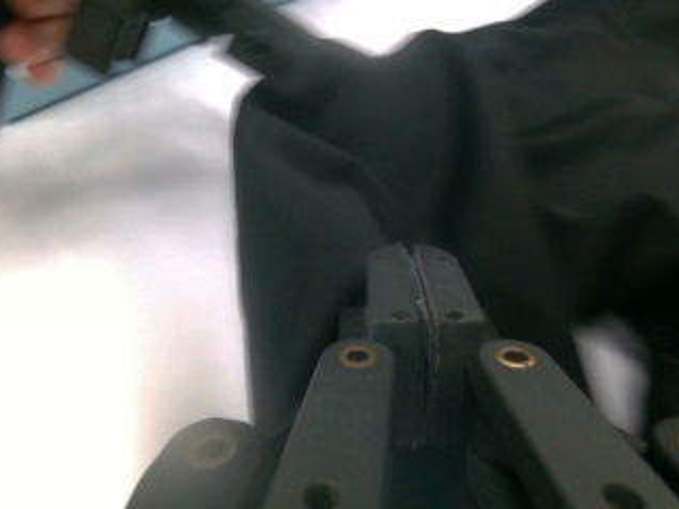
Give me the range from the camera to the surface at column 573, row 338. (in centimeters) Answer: 12.3 centimeters
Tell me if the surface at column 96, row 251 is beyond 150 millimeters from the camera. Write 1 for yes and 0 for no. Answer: 1
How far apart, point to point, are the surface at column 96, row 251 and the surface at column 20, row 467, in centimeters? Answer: 8.4 centimeters
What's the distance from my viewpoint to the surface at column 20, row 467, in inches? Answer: 5.7 inches
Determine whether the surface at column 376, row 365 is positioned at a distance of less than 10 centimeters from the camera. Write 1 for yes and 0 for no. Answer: 1
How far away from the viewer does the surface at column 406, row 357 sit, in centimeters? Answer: 8.0 centimeters
